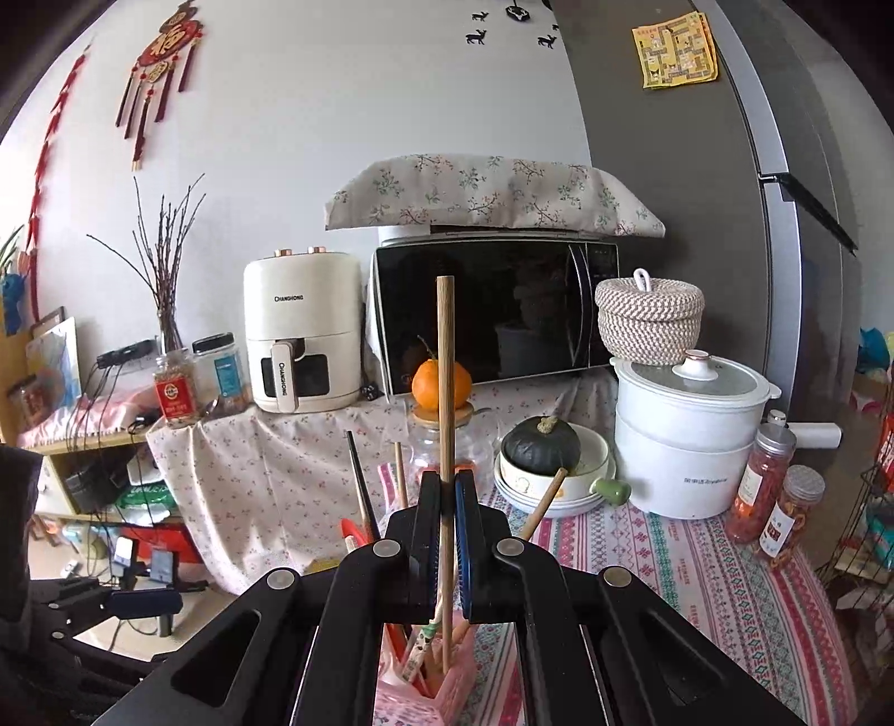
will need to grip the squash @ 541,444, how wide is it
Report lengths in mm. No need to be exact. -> Best guess: 102mm.
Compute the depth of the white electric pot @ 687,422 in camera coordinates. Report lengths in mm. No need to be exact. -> Maybe 312mm.
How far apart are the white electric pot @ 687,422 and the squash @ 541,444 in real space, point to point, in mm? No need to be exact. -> Straight line: 181mm.
